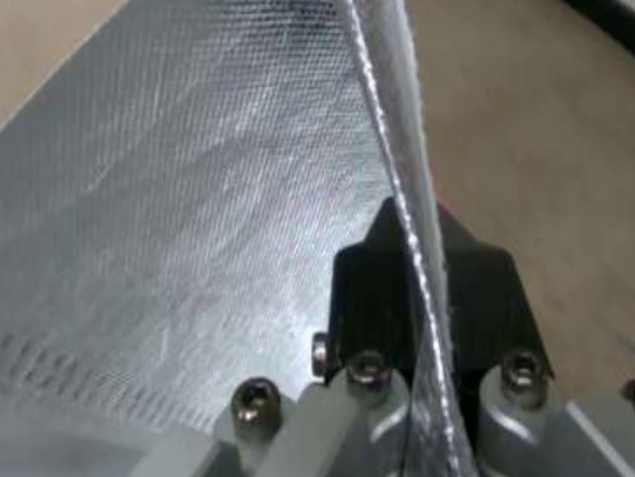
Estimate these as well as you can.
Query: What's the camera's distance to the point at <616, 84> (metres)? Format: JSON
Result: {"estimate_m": 0.87}
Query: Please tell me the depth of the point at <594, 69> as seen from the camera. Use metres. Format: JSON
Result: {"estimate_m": 0.89}
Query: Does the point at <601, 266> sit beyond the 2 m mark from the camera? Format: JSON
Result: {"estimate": false}
